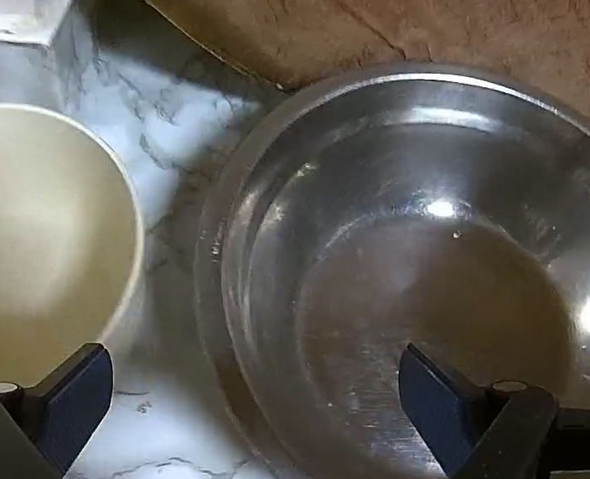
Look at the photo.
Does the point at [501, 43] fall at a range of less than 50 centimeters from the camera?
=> Yes.
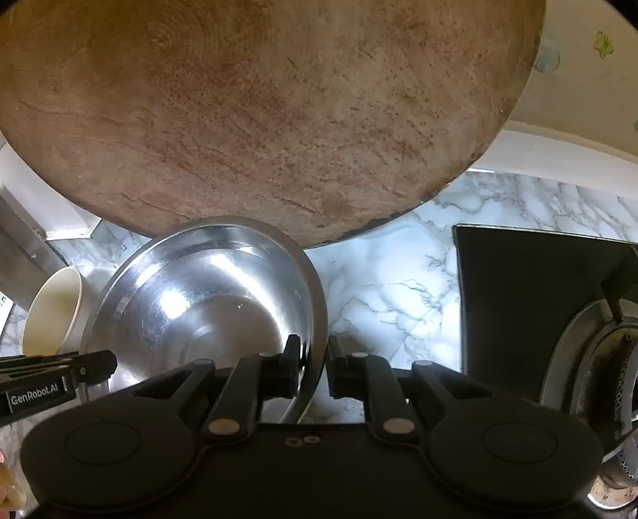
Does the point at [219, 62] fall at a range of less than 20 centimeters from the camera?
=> Yes.
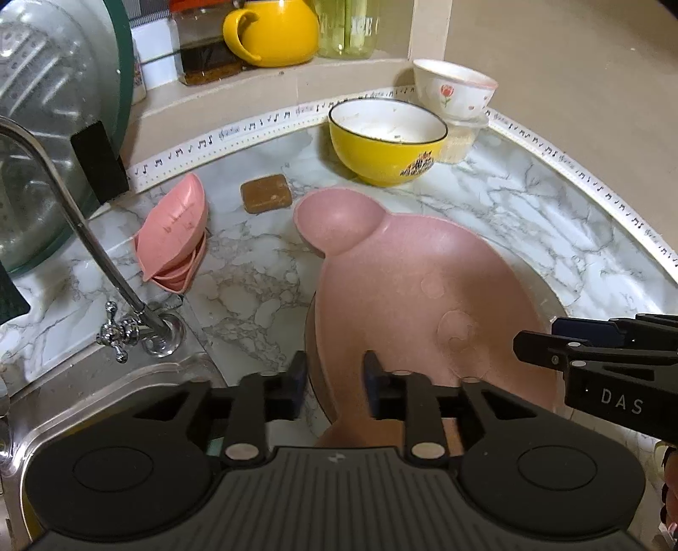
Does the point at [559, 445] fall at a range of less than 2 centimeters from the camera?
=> No.
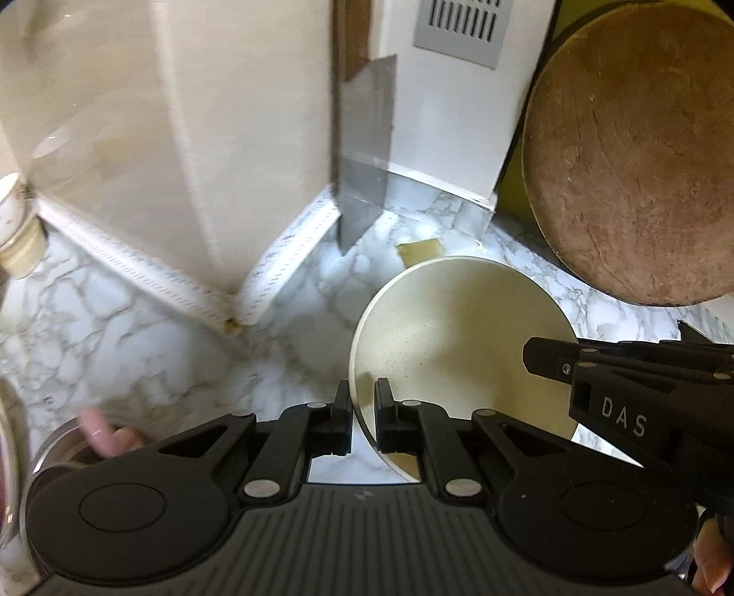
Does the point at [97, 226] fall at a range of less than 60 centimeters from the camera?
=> Yes.
